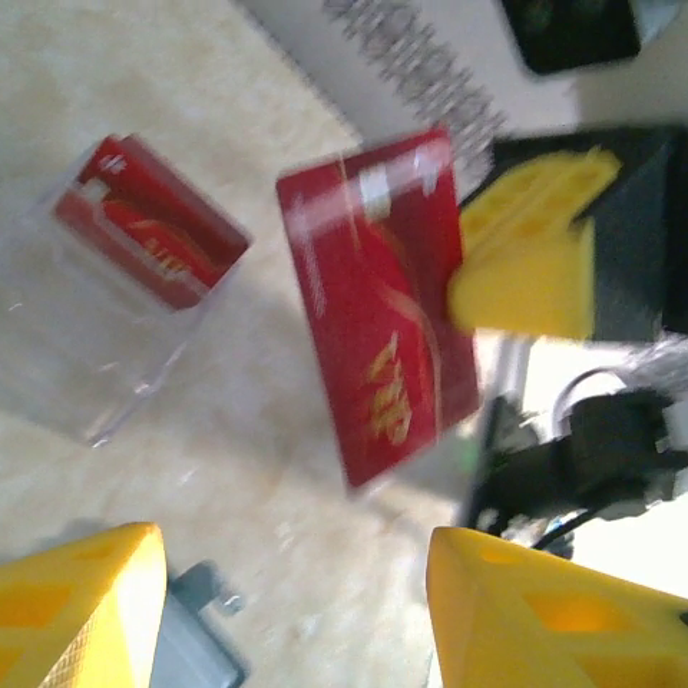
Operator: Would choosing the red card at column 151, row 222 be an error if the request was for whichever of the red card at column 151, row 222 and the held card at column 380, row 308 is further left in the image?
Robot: no
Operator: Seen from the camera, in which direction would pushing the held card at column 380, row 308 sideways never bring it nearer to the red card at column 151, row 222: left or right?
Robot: right
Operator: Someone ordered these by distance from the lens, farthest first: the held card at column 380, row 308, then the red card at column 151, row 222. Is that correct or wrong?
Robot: wrong
